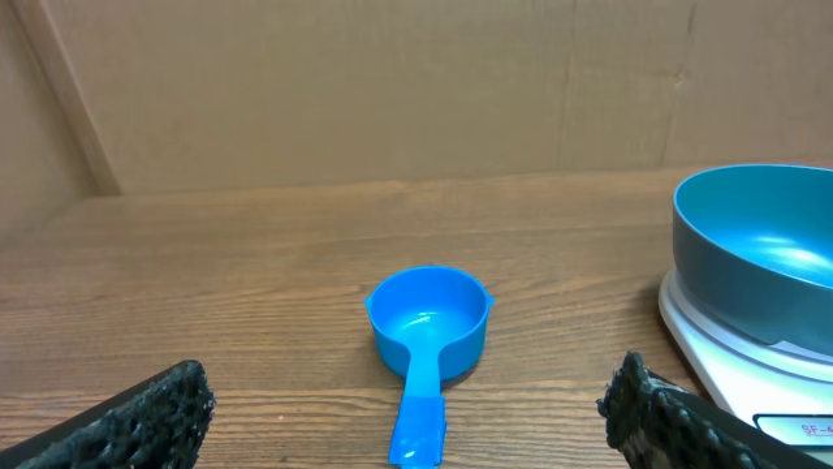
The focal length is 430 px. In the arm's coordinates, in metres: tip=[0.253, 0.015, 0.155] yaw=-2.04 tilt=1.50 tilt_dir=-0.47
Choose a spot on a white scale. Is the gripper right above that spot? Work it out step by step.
White scale: pixel (776, 397)
Where the gripper would land: below the picture
Error right in the picture ≈ 0.201 m
Error up in the picture ≈ 0.099 m
Picture right, in the arm's axes = (cos(yaw), sin(yaw)) = (cos(-2.04), sin(-2.04)) = (-0.452, -0.892)
Picture up, in the arm's axes = (-sin(yaw), cos(yaw)) = (0.892, -0.452)
Move = error right · picture right + error up · picture up = 0.201 · (-0.452, -0.892) + 0.099 · (0.892, -0.452) = (-0.003, -0.224) m
New position = tip + move = (0.253, 0.015) + (-0.003, -0.224) = (0.250, -0.209) m
Length of the move = √((-0.003)² + (-0.224)²) = 0.224 m
Lined up (within 0.02 m)? 0.224 ≥ 0.02, so no
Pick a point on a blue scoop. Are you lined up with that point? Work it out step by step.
Blue scoop: pixel (430, 305)
Where the gripper would land: below the picture
Error right in the picture ≈ 0.002 m
Error up in the picture ≈ 0.206 m
Picture right, in the arm's axes = (cos(yaw), sin(yaw)) = (cos(-2.04), sin(-2.04)) = (-0.452, -0.892)
Picture up, in the arm's axes = (-sin(yaw), cos(yaw)) = (0.892, -0.452)
Move = error right · picture right + error up · picture up = 0.002 · (-0.452, -0.892) + 0.206 · (0.892, -0.452) = (0.183, -0.095) m
New position = tip + move = (0.253, 0.015) + (0.183, -0.095) = (0.436, -0.080) m
Length of the move = √(0.183² + (-0.095)²) = 0.206 m
Lined up (within 0.02 m)? 0.206 ≥ 0.02, so no
